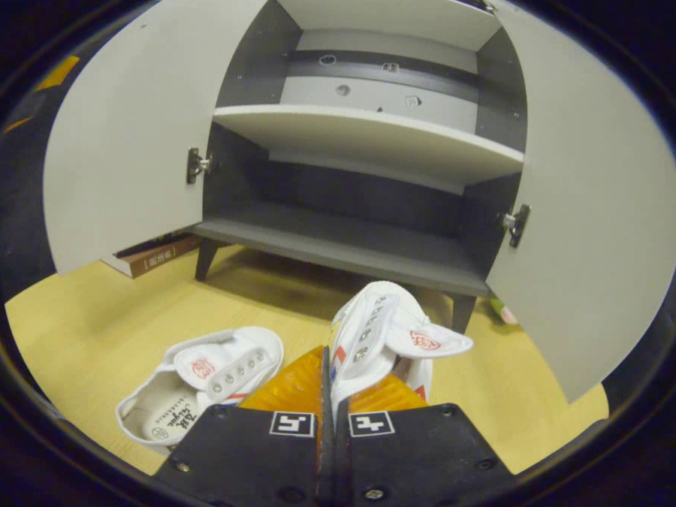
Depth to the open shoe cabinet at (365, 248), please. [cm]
It's roughly 31.8 cm from the lens.
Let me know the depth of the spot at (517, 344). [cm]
Looks like 30.5 cm.
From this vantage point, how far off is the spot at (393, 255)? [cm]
Its depth is about 31.0 cm.
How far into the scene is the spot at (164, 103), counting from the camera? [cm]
The spot at (164, 103) sits about 15.8 cm away.
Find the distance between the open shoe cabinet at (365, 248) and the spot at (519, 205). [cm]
21.2 cm
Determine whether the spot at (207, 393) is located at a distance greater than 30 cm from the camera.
No.
